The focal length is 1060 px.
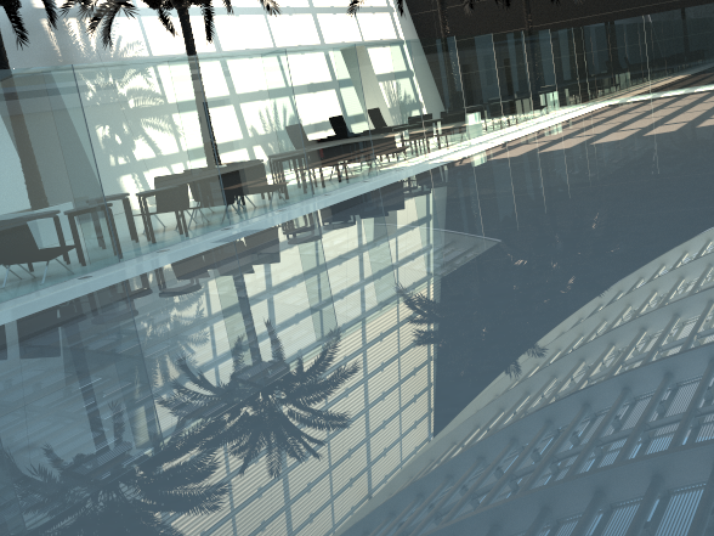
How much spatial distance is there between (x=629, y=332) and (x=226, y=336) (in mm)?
3563

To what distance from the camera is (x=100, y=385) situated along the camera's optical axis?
310 inches

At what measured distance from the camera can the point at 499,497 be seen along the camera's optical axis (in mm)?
4419

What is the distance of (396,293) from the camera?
942 centimetres

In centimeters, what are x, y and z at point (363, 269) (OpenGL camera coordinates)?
(7, -2, -1105)

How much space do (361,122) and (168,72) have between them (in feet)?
20.6

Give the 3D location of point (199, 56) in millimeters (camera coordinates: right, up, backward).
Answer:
(-2419, 3234, -17091)

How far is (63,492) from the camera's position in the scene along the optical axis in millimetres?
5547

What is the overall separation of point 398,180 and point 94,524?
53.5 ft

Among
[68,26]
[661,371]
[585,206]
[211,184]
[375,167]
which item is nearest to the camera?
[661,371]

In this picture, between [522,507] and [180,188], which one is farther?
[180,188]

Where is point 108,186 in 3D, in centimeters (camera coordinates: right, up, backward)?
(-337, 108, -1487)

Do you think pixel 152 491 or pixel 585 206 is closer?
pixel 152 491

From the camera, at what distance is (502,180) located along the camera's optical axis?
691 inches

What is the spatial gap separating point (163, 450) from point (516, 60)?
26.7m

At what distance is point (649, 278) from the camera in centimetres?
819

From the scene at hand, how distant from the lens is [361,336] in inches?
314

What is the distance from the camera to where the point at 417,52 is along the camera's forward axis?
974 inches

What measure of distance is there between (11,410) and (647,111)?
24626 millimetres

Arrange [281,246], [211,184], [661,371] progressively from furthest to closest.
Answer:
[211,184]
[281,246]
[661,371]

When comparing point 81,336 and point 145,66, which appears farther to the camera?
point 145,66

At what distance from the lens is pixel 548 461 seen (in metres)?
4.74

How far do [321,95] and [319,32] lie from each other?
15.3 metres
